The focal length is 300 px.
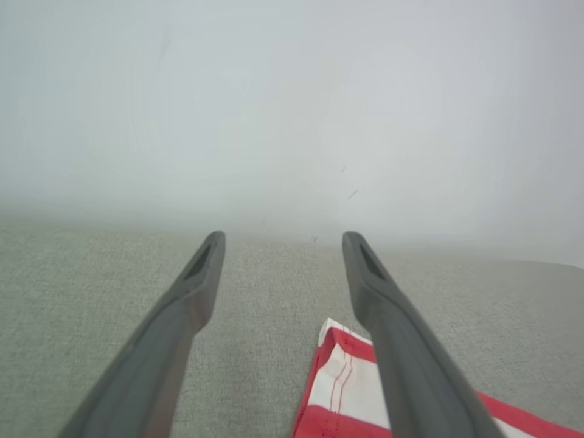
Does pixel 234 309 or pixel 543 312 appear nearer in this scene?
pixel 234 309

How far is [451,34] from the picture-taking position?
334 mm

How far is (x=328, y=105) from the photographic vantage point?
1.152ft

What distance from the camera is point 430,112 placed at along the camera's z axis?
0.387m

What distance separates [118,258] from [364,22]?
12.48 inches

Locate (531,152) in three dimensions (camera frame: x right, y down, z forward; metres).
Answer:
(0.372, -0.103, 0.462)

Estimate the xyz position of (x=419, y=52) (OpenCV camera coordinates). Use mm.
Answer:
(144, -189, 339)

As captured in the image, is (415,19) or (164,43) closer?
(164,43)

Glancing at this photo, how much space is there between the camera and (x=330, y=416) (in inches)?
5.55

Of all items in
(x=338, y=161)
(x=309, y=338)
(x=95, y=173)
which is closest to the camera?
(x=309, y=338)

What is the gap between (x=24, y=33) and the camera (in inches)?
9.10

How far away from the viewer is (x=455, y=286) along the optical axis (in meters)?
0.276

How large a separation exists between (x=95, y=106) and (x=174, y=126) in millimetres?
76

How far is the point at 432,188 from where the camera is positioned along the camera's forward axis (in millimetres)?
461

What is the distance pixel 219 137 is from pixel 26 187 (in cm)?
21.8

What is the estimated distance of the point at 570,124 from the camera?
0.448 metres

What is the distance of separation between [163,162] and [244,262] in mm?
188
